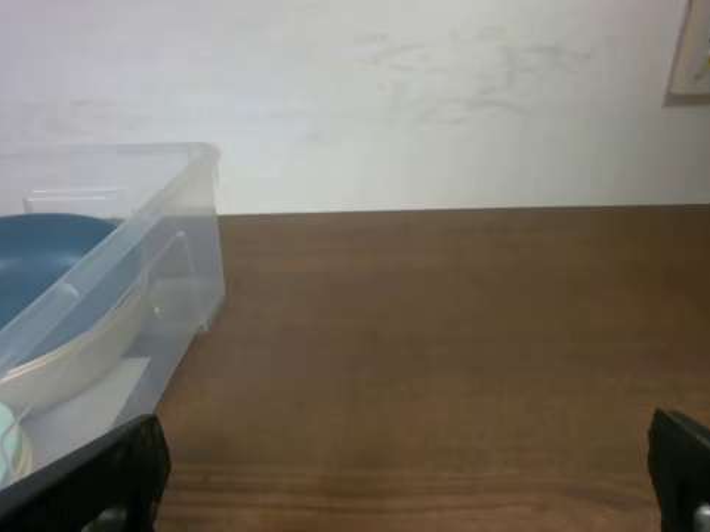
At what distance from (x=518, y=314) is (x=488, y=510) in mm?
192

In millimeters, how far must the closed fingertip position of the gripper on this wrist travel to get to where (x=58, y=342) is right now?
192

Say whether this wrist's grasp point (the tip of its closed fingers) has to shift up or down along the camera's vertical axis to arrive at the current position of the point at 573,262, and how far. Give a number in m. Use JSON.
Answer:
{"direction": "up", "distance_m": 0.038}

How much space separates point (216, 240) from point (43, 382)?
0.225 m

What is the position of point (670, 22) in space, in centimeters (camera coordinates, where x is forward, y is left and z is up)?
(49.0, -34.4, 26.6)

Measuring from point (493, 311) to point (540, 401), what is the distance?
10.9 cm

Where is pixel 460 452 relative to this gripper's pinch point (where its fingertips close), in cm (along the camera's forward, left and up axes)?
(19.4, -5.7, -8.0)

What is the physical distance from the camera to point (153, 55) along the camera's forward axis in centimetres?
55.3

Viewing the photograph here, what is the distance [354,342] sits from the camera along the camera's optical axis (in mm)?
390

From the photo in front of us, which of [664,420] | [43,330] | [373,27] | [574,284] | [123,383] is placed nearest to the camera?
[664,420]

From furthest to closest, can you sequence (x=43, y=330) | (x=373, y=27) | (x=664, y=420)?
(x=373, y=27) > (x=43, y=330) > (x=664, y=420)

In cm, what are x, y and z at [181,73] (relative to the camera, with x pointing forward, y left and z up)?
(56.0, 19.6, 21.9)

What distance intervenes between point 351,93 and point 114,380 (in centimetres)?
39.5

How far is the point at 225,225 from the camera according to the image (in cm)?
60.8

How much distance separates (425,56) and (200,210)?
0.310 metres

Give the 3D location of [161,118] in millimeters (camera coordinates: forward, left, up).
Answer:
(588, 227, 175)

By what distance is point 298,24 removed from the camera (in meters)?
0.525

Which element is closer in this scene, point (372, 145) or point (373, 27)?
point (373, 27)

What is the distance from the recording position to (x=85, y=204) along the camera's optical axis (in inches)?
17.44

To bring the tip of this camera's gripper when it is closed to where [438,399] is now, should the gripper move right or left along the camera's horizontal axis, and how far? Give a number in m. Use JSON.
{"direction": "right", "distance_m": 0.050}

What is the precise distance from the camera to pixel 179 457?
305 millimetres

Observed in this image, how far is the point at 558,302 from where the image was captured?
41.8 cm

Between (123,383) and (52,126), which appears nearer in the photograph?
(123,383)

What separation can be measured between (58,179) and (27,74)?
0.756 feet

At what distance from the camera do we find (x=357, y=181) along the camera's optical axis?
0.608 meters

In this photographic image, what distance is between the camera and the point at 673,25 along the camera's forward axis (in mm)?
491

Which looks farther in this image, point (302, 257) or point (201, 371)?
point (302, 257)
